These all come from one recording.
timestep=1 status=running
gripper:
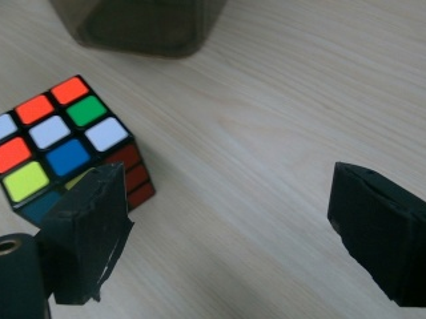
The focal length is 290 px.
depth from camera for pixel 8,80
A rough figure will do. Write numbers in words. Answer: Two hundred thirty-one millimetres
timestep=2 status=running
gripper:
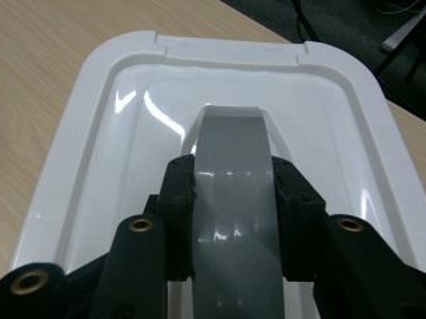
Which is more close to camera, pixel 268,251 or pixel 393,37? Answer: Pixel 268,251
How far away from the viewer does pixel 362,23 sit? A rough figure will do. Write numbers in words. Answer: One thousand six hundred twenty-two millimetres
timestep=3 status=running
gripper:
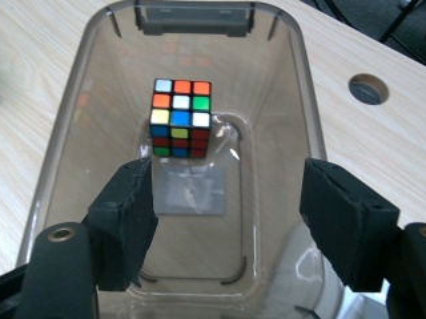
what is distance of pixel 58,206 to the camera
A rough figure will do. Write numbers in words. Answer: One hundred sixty-three millimetres
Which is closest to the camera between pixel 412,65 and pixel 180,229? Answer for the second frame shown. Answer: Pixel 180,229
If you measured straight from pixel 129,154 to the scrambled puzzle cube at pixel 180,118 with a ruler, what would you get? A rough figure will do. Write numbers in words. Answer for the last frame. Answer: Seventy-eight millimetres
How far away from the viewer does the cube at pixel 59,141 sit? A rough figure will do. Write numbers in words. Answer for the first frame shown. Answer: One hundred twenty-three millimetres
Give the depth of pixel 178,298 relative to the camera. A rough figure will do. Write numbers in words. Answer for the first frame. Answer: One hundred forty-one millimetres
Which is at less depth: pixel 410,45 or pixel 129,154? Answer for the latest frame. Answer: Pixel 129,154
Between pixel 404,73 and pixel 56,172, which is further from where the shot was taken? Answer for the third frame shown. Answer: Pixel 404,73
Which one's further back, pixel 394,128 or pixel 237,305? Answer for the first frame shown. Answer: Pixel 394,128
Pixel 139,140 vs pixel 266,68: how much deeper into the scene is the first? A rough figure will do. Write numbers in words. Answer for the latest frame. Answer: Fifty-six millimetres
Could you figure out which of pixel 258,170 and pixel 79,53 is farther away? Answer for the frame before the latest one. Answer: Pixel 79,53
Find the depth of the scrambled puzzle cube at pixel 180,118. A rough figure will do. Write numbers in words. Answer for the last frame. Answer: Two hundred sixty millimetres
